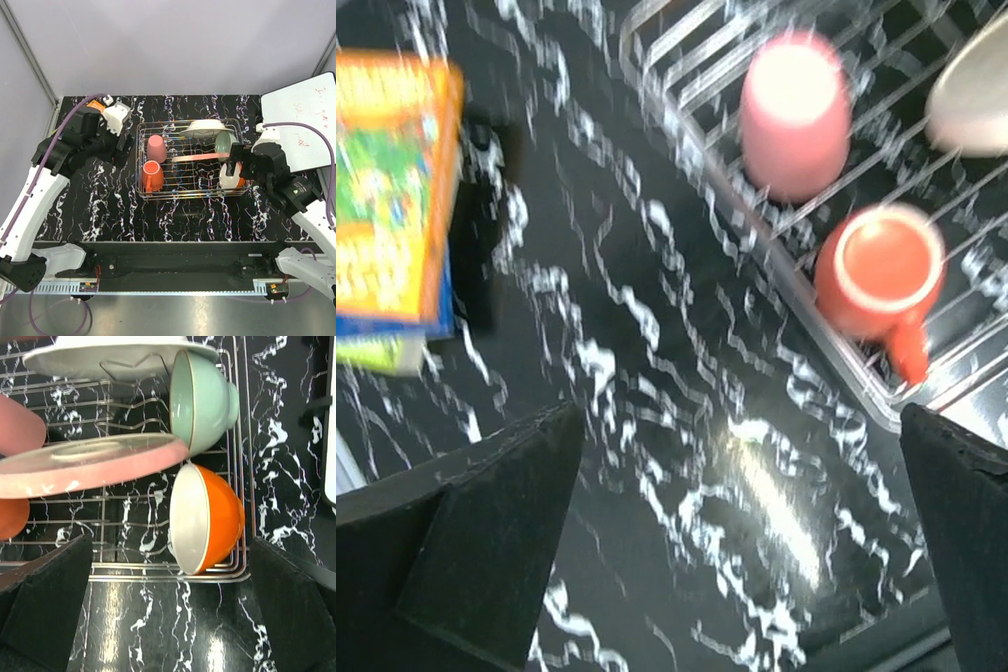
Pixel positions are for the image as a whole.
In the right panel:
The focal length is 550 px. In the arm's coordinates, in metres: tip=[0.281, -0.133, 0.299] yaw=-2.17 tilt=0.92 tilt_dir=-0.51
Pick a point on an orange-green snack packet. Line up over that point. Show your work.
Orange-green snack packet: at (371, 182)
Spot straight below the gripper: (789, 384)
Offset right in the picture ~ -0.321 m
Offset up in the picture ~ 0.153 m
Picture right, in the arm's axes = (cos(yaw), sin(yaw)) = (cos(-2.17), sin(-2.17)) = (-0.564, -0.826)
Picture up, in the arm's axes = (-sin(yaw), cos(yaw)) = (0.826, -0.564)
Move = offset right * picture right + offset up * picture up = -0.321 * (-0.564, -0.826) + 0.153 * (0.826, -0.564) = (0.307, 0.179) m
New position = tip + move = (0.281, -0.133) + (0.307, 0.179) = (0.588, 0.046) m
Distance to move = sqrt(0.307**2 + 0.179**2) = 0.355 m
Lined up before the move (within 0.02 m)? 0.355 >= 0.02, so no
